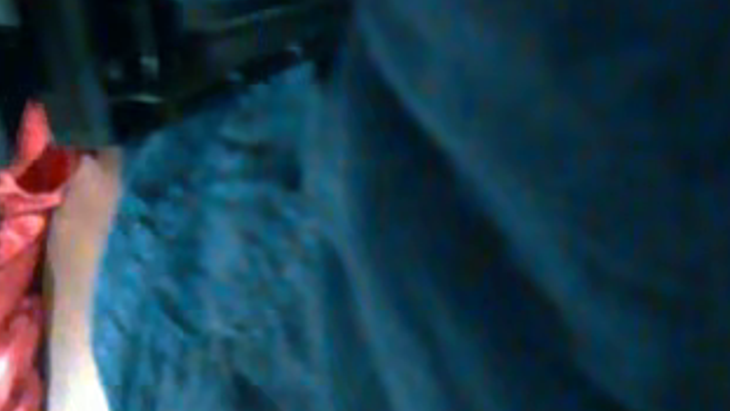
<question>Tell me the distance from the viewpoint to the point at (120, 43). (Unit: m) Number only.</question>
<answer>0.172</answer>
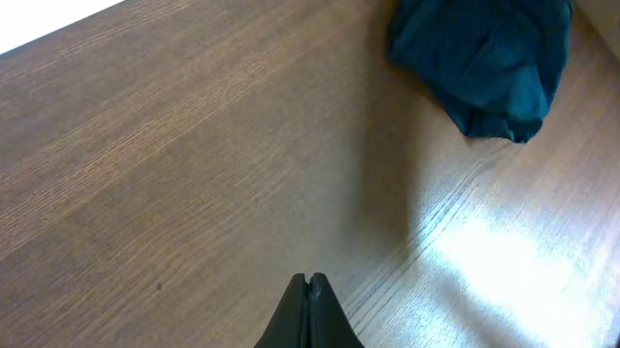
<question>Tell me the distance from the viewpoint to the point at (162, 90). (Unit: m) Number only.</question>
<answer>0.323</answer>
